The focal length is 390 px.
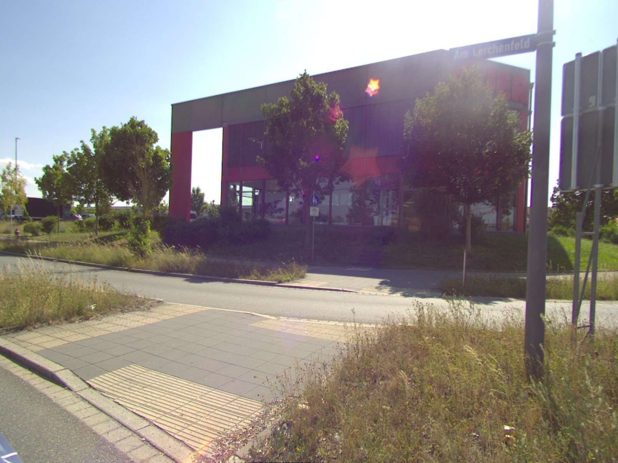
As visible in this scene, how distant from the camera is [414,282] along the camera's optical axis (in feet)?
41.2

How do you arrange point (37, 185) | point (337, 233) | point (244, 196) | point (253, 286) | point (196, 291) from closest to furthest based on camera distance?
1. point (196, 291)
2. point (253, 286)
3. point (337, 233)
4. point (37, 185)
5. point (244, 196)

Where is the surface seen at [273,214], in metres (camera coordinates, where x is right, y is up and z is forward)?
(-2.82, 1.31, 29.88)

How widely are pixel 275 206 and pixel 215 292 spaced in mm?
20464

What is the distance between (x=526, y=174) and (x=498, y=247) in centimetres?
457

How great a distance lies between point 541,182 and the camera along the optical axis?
134 inches

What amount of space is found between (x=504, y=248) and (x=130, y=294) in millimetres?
17455

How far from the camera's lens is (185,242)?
22116 millimetres

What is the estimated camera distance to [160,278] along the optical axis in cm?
1245

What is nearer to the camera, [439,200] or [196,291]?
[196,291]

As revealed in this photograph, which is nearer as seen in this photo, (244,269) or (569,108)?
(569,108)

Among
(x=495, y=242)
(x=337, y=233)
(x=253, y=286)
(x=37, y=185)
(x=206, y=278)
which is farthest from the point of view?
(x=37, y=185)

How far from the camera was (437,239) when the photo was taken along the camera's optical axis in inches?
840

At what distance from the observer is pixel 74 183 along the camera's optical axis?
27.0 meters

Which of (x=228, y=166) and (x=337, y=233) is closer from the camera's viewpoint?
(x=337, y=233)

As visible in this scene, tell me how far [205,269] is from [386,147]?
15.9m

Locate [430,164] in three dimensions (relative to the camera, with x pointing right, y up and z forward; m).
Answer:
(5.28, 2.83, 17.16)

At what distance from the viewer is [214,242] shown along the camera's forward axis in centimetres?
2388

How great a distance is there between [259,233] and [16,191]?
2814cm

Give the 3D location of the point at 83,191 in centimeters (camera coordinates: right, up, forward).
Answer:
(-1689, 290, 2777)

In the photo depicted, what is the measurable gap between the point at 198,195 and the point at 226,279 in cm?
4572

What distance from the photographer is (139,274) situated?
13.8 metres

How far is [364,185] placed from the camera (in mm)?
32154
